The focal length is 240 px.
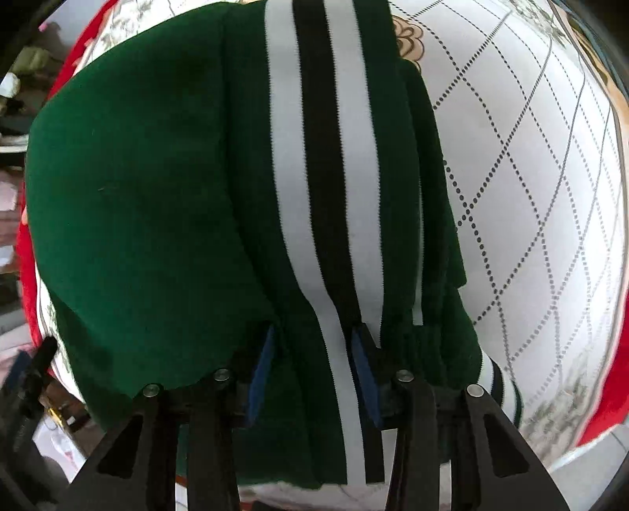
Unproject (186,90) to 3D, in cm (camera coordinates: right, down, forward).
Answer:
(-5.7, -7.9, 7.6)

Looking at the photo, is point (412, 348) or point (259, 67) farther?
point (412, 348)

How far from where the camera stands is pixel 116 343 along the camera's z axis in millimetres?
89

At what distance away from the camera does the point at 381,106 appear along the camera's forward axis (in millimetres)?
81

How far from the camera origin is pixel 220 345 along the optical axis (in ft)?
0.337

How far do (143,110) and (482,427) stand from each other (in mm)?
175

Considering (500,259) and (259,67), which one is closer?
(259,67)

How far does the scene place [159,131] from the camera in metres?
0.079

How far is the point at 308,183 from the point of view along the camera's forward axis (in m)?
0.091

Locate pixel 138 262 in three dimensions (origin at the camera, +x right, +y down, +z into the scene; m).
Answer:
(-0.080, -0.002, 0.090)

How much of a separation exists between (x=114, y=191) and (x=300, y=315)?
0.354 feet

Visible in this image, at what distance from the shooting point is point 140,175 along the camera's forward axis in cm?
8.3

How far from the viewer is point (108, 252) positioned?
8.4 cm

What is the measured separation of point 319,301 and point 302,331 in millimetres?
17

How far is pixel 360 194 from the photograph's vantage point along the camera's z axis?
94 mm

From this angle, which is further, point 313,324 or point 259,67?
point 313,324
